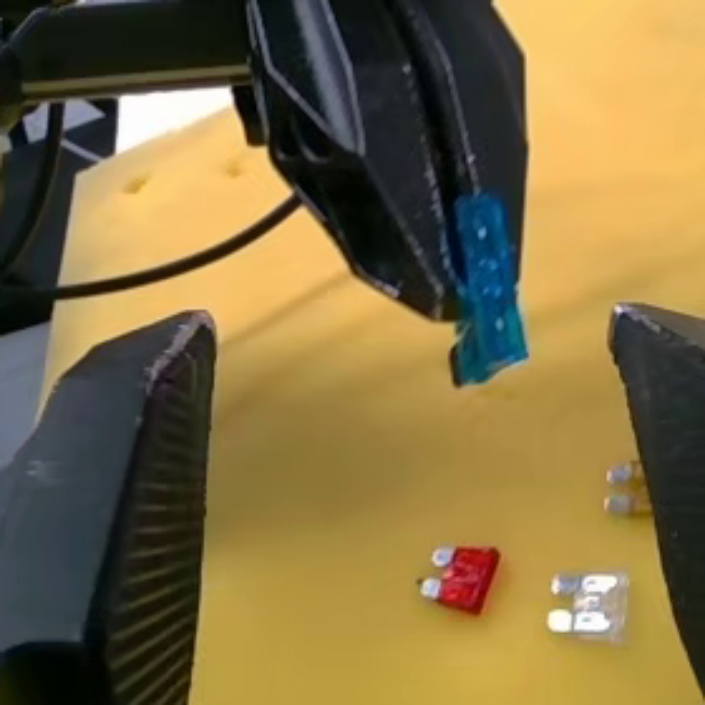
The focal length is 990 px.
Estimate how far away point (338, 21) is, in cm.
12.4
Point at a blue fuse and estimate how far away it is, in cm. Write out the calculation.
Position in the image: (484, 293)
Edge pixels: (490, 195), (490, 378)
Apparent size = 378 - 195 = 183 px
Actual size ≈ 1.9 cm
Depth = focal length · actual size / apparent size = 990 · 1.9 / 183 = 10.3 cm
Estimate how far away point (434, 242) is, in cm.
10.1
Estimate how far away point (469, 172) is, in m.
0.105
